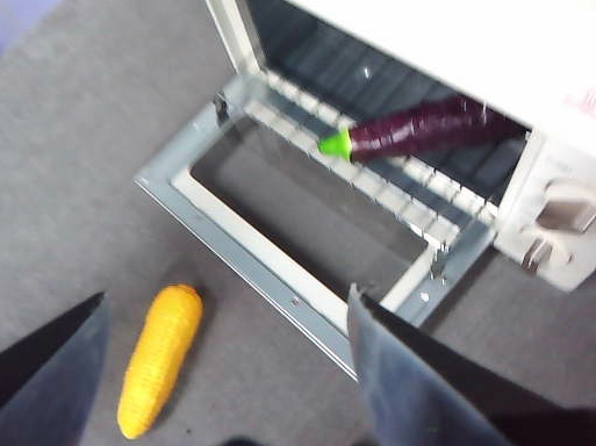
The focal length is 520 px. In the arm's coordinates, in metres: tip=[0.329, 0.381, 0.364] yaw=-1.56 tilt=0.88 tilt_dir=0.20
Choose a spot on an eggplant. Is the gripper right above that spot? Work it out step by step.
Eggplant: at (422, 128)
Spot straight below the gripper: (322, 430)
Error right in the picture ~ 0.096 m
Error up in the picture ~ 0.192 m
Picture right, in the arm's axes = (cos(yaw), sin(yaw)) = (cos(-1.56), sin(-1.56)) = (0.011, -1.000)
Picture up, in the arm's axes = (-sin(yaw), cos(yaw)) = (1.000, 0.011)
Move = error right * picture right + error up * picture up = 0.096 * (0.011, -1.000) + 0.192 * (1.000, 0.011) = (0.193, -0.094) m
Target = tip + move = (0.329, 0.381) + (0.193, -0.094) = (0.522, 0.287) m
Length of the move = sqrt(0.193**2 + (-0.094)**2) = 0.215 m
Lined up (within 0.02 m)? 0.215 >= 0.02, so no
